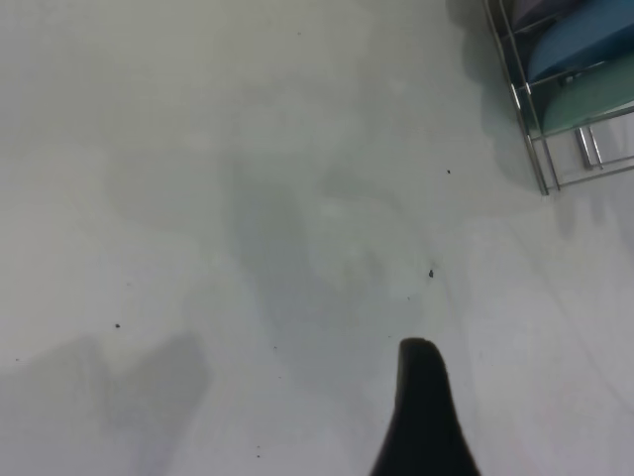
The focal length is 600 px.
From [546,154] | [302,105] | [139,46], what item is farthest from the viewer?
[546,154]

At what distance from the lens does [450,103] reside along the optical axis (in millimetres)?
360

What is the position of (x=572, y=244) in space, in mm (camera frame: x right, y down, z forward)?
(179, 0, 442)

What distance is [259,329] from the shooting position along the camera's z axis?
0.805ft

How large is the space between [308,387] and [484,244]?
16.0 centimetres

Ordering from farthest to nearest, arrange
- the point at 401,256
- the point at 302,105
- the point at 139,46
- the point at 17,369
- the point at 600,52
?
1. the point at 600,52
2. the point at 401,256
3. the point at 302,105
4. the point at 139,46
5. the point at 17,369

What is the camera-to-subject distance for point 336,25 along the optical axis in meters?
0.300

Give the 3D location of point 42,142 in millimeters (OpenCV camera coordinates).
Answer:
(-91, -33, 197)

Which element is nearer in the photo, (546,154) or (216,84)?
(216,84)

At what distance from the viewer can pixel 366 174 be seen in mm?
302

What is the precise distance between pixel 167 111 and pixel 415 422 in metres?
0.173

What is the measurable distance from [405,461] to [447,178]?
277mm

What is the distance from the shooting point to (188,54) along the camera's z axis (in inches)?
9.43

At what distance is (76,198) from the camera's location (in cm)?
20.2

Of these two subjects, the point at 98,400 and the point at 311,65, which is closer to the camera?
the point at 98,400

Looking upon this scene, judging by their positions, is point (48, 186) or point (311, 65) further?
point (311, 65)

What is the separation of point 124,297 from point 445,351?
0.181 meters

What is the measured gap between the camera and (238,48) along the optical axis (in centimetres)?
25.7

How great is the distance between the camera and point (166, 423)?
0.214m

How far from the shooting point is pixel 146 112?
0.224 metres

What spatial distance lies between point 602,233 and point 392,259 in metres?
0.254

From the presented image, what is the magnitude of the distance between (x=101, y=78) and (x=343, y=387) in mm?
160

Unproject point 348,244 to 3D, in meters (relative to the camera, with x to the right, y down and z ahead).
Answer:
(0.012, 0.000, 0.286)
